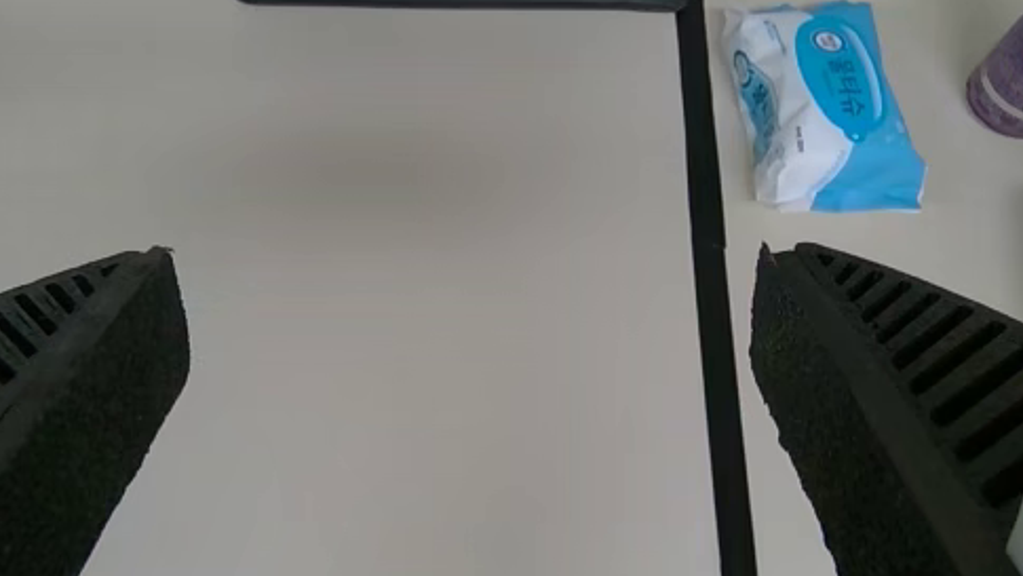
The camera is separated from the wipes pack located at [825, 123] by 44.0cm.
Measured across, the wipes pack located at [825, 123] comes to 8.0cm.
The real-world length of the wipes pack located at [825, 123] comes to approximately 11.6cm.
